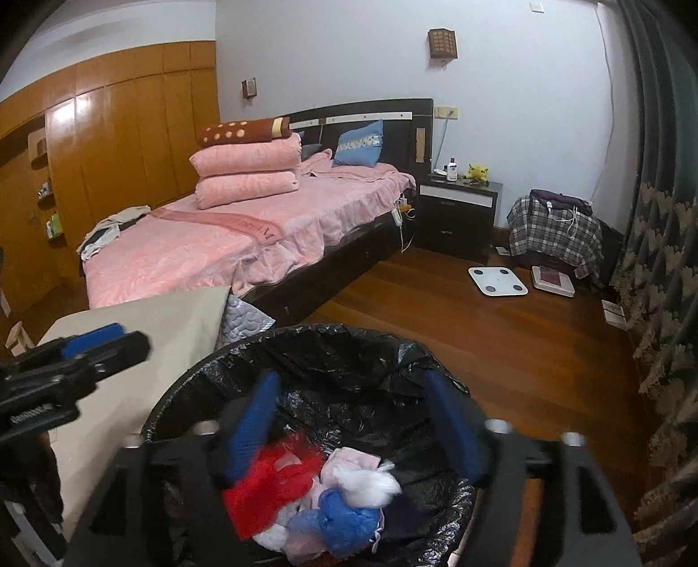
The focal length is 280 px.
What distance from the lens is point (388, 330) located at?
1.119 m

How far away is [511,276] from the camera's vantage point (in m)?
1.396

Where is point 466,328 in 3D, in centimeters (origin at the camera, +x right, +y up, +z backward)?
(50.0, -18.7, -109.2)

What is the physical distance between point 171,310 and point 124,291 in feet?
1.315

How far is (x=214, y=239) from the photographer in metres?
0.911

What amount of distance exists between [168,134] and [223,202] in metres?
2.353

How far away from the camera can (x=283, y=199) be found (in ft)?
4.281

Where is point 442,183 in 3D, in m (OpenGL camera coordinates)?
(0.552, 0.600, -1.497)

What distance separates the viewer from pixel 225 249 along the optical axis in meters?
0.847

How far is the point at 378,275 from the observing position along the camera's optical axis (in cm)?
150.2

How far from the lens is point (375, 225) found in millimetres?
1474

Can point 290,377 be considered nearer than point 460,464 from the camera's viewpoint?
No

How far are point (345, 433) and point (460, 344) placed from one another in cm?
80.9

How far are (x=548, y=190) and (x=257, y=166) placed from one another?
1.773 meters

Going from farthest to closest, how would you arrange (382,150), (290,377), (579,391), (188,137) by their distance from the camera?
(188,137) > (382,150) > (579,391) > (290,377)

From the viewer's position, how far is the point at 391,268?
5.163 feet

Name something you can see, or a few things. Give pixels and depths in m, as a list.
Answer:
- red glove (266, 484): 0.242 m
- black-lined trash bin (343, 349): 0.335 m

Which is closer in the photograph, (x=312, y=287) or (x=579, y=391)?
(x=579, y=391)
